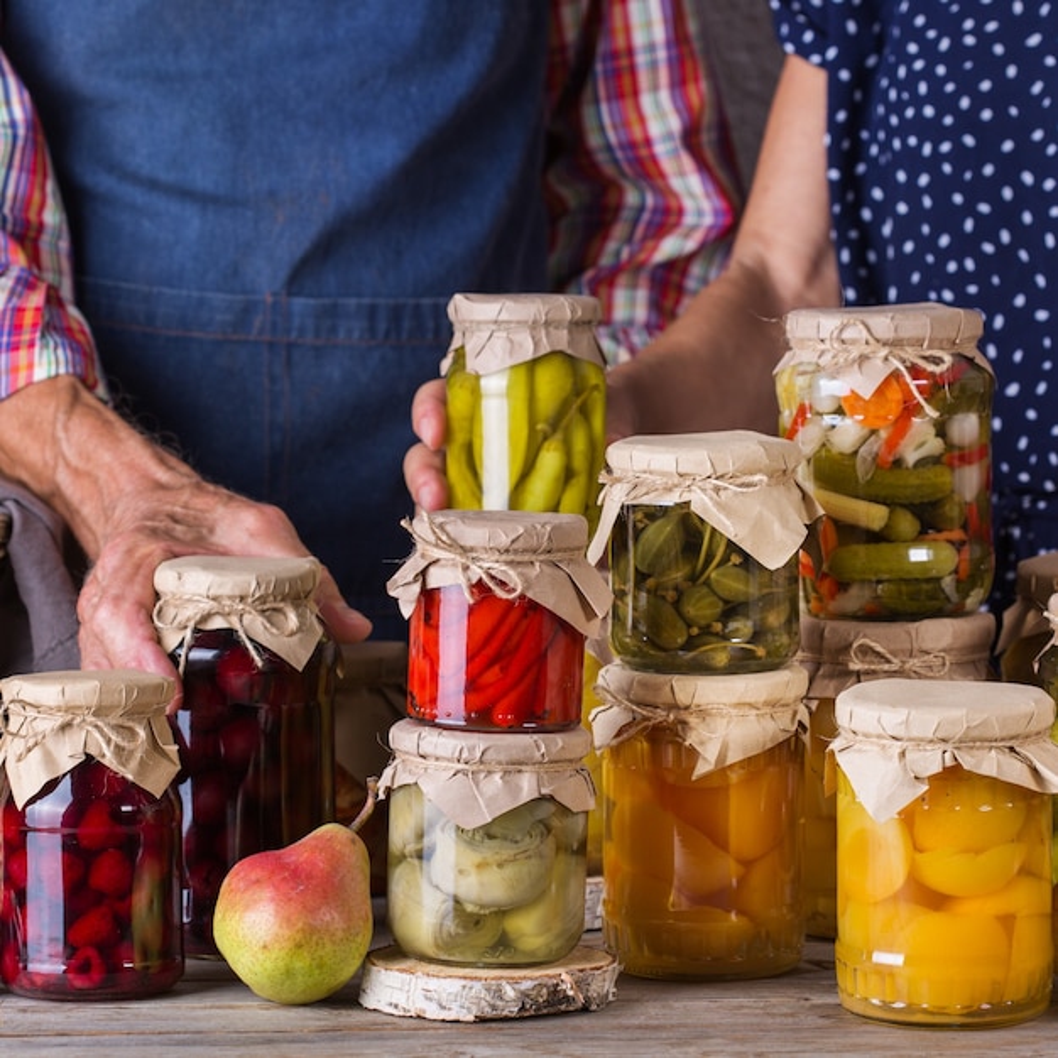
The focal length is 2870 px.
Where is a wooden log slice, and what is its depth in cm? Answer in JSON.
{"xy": [485, 986], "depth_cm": 122.4}
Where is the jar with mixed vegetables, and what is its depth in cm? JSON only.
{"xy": [891, 458], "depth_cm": 131.7}
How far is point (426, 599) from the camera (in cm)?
125.6
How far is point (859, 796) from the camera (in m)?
1.205
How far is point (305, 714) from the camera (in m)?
1.342
